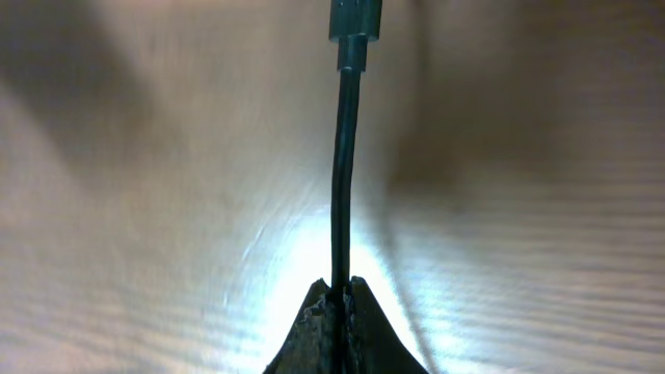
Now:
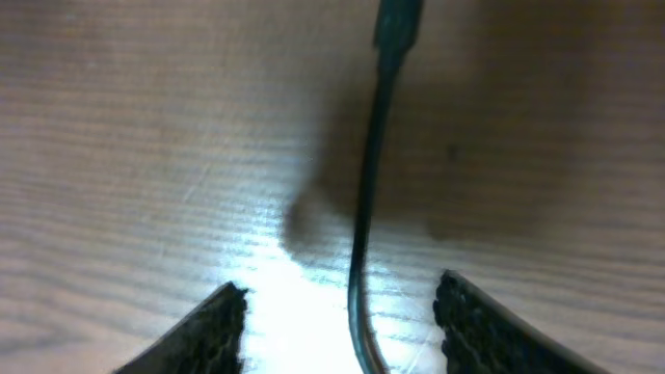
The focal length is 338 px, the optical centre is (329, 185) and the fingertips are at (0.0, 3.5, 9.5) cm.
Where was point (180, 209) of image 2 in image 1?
[240, 264]
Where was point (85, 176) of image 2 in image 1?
[169, 240]
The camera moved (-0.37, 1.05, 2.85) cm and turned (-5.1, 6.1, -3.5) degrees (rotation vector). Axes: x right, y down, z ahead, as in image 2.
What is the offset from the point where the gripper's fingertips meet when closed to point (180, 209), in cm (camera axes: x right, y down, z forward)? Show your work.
In image 1: (240, 264)
Lens distortion: small
Without the rotation = (240, 264) rotated by (5.1, -6.1, 3.5) degrees = (198, 228)
Parallax in y = 228 - 209 = 19 px
Pixels from centre = 228 - 185 = 43 px
Depth = (focal length * move down - pixels from centre * move ahead) / parallax = (338 * 1.05 - 43 * 2.85) / 19 = (354.9 - 122.55) / 19 = 232.35 / 19 = 12.2 cm
Right of the camera = (x - centre x) * depth / focal length = (180 - 329) * 12.2 / 338 = -5.4 cm
Down from the camera = (y - centre y) * depth / focal length = (209 - 185) * 12.2 / 338 = 0.9 cm
Offset = (right, down, depth) - fingertips = (-5.4, 0.9, 12.2) - (0.0, 3.5, 9.5) = (-5.4, -2.6, 2.7) cm
Between the fingers? no
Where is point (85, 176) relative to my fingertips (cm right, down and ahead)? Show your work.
In image 1: (169, 240)
Lens distortion: small
Without the rotation = (169, 240) rotated by (5.1, -6.1, 3.5) degrees = (122, 200)
Parallax in x = 122 - 85 = 37 px
Pixels from centre = 122 - 329 = -207 px
Depth = (focal length * move right - pixels from centre * move ahead) / parallax = (338 * (-0.37) - (-207) * 2.85) / 37 = (-125.06 - (-589.95)) / 37 = 464.89 / 37 = 12.6 cm
Right of the camera = (x - centre x) * depth / focal length = (85 - 329) * 12.6 / 338 = -9.1 cm
Down from the camera = (y - centre y) * depth / focal length = (176 - 185) * 12.6 / 338 = -0.3 cm
Offset = (right, down, depth) - fingertips = (-9.1, -0.3, 12.6) - (0.0, 3.5, 9.5) = (-9.1, -3.8, 3.1) cm
Between the fingers? no
